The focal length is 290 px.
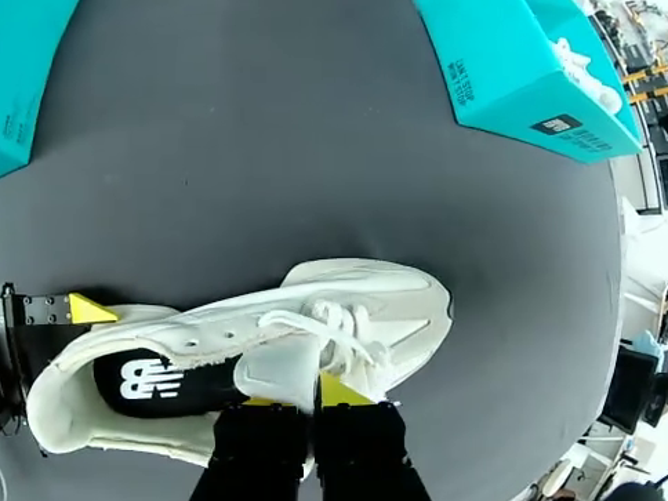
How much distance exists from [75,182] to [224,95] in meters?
0.15

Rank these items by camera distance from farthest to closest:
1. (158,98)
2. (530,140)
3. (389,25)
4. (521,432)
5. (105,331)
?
(521,432) → (530,140) → (389,25) → (158,98) → (105,331)

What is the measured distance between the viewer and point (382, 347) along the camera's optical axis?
15.5 cm

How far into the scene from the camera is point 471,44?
0.688 ft

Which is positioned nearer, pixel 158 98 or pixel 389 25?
pixel 158 98

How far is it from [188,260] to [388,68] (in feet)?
0.83

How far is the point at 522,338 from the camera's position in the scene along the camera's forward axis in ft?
0.99

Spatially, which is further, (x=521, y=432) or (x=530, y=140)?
(x=521, y=432)

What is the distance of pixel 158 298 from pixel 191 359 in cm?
8.3

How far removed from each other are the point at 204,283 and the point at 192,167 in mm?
89

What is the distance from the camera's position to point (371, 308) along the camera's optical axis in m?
0.17

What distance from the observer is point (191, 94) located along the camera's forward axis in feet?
0.63

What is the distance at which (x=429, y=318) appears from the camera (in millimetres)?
187

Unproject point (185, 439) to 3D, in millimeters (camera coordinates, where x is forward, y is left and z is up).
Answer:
(132, 89, -115)

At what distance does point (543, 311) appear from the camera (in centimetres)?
31.4

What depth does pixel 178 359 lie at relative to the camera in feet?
0.42

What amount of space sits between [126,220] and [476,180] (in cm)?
32.5

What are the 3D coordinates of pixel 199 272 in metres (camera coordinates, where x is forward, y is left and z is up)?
(0.198, 0.099, -0.016)

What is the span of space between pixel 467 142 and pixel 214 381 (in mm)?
316

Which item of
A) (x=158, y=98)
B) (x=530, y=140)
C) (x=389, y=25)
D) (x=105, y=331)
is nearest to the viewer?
(x=105, y=331)

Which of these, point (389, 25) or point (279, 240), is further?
point (389, 25)

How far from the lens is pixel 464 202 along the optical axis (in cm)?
26.7

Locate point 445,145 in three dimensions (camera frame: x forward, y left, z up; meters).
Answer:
(0.261, -0.111, 0.105)
